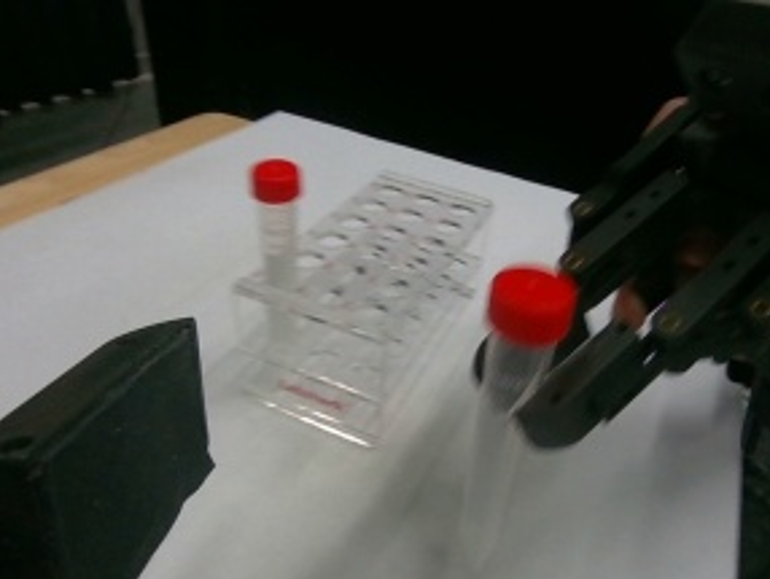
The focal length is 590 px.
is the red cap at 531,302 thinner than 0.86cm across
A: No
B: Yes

A

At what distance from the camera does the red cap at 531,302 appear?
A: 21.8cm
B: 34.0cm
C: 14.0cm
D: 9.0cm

C

